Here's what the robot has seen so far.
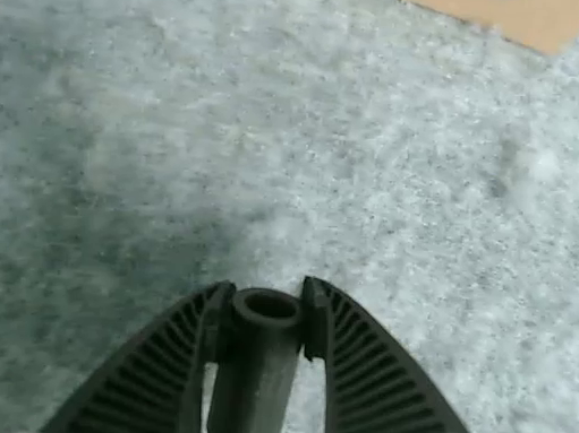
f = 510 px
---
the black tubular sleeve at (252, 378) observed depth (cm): 11.6
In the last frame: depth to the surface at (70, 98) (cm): 17.0
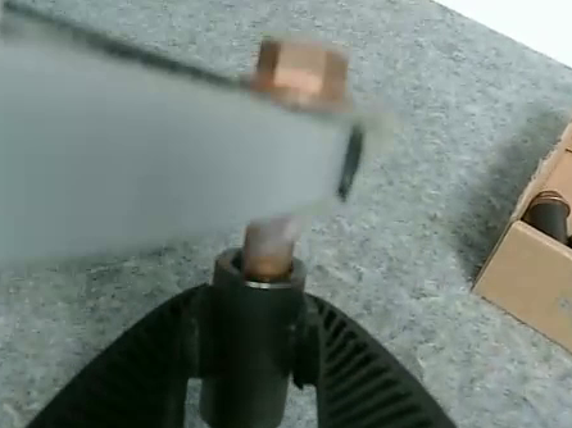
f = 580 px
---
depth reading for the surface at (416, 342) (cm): 25.7
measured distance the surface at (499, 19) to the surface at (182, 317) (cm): 43.7
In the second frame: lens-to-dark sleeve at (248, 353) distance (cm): 11.5
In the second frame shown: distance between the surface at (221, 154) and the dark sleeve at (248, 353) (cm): 4.9
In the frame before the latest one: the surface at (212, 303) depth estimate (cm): 11.3
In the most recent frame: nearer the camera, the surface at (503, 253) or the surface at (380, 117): surface at (503, 253)
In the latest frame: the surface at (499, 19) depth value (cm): 46.2
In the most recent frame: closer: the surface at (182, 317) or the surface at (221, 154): surface at (221, 154)
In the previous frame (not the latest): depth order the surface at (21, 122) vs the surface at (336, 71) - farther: surface at (336, 71)
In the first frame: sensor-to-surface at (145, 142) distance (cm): 17.0
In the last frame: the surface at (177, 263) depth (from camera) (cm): 26.9
